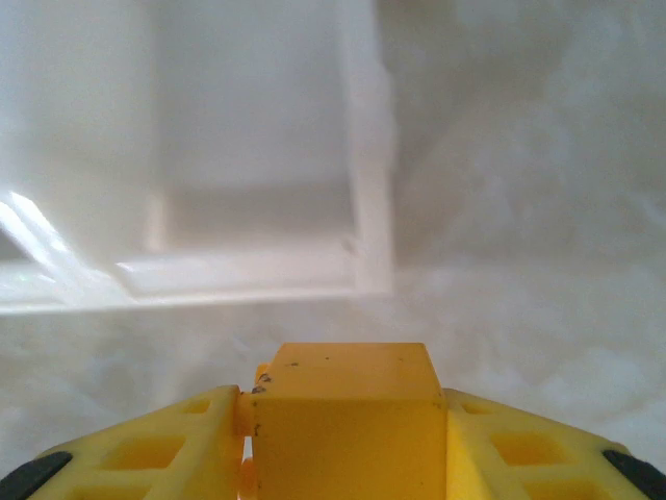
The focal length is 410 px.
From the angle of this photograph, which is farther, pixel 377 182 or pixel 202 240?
pixel 202 240

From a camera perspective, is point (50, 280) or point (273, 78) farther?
point (273, 78)

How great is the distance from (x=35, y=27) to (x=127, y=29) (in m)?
0.072

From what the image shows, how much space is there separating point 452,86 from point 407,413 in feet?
0.517

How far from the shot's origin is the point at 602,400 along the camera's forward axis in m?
0.168

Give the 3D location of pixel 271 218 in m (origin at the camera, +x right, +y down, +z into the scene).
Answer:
(-0.029, -0.017, 0.193)

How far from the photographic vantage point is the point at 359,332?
185mm

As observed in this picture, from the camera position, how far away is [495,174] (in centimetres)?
18.0

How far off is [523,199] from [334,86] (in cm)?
10.0

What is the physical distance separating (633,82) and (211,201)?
19.5 cm

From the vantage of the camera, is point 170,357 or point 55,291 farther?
point 170,357

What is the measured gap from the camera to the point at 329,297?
18.8 cm

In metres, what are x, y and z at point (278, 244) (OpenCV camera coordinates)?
(-0.026, -0.005, 0.192)

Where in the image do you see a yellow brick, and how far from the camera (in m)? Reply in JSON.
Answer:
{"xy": [341, 401], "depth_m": 0.076}

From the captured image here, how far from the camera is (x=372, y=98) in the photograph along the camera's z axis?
0.625 feet

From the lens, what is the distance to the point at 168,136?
201 mm

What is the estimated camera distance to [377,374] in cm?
8.6

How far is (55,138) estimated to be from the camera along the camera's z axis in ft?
0.442
